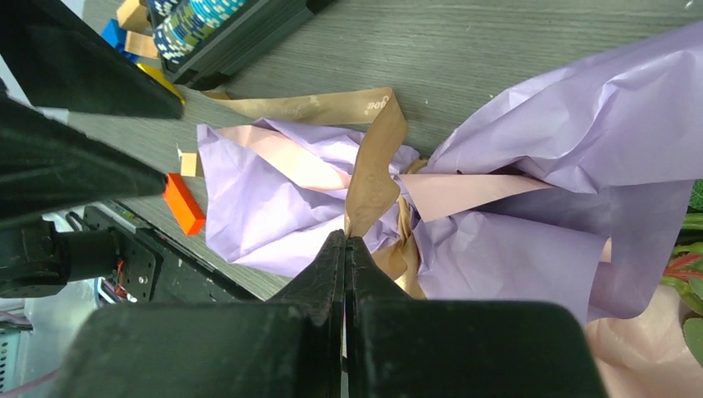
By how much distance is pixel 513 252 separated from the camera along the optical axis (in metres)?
0.166

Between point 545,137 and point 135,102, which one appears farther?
point 135,102

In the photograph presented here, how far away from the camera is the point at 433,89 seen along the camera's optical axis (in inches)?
10.16

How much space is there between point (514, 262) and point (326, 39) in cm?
24.1

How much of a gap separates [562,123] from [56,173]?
0.209 metres

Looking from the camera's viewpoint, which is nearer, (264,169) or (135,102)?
(135,102)

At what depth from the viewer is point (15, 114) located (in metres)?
0.128

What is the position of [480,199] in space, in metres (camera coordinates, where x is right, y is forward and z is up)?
(0.058, 0.163, 0.000)

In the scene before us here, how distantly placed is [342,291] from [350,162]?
0.158m

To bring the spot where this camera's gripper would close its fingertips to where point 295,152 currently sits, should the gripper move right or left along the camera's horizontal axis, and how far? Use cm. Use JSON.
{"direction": "left", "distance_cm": 3.9}

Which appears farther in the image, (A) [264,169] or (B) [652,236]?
(A) [264,169]

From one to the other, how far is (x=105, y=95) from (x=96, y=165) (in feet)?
0.200

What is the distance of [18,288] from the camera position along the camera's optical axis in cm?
36.7

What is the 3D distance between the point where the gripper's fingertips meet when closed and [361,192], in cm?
2.3

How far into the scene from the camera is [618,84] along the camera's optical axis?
0.423ft

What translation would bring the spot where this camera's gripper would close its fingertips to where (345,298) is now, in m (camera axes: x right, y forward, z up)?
(0.001, -0.066, -0.006)

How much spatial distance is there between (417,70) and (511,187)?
0.140 meters

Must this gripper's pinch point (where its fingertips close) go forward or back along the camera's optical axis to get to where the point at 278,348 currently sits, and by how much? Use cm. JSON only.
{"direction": "back", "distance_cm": 11.7}

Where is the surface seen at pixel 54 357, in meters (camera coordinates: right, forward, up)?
(-0.509, 0.603, -0.267)

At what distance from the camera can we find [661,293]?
178 mm

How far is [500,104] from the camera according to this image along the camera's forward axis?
170 mm

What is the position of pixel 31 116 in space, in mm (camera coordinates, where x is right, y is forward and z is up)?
(-120, 132, 31)

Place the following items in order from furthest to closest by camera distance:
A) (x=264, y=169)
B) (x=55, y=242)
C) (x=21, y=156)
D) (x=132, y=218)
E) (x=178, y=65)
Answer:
1. (x=132, y=218)
2. (x=55, y=242)
3. (x=178, y=65)
4. (x=264, y=169)
5. (x=21, y=156)

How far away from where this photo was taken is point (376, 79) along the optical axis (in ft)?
0.926

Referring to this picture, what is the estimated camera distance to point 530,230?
166 millimetres

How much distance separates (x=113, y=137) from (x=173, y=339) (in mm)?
583

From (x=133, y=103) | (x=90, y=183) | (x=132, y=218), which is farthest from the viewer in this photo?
(x=132, y=218)
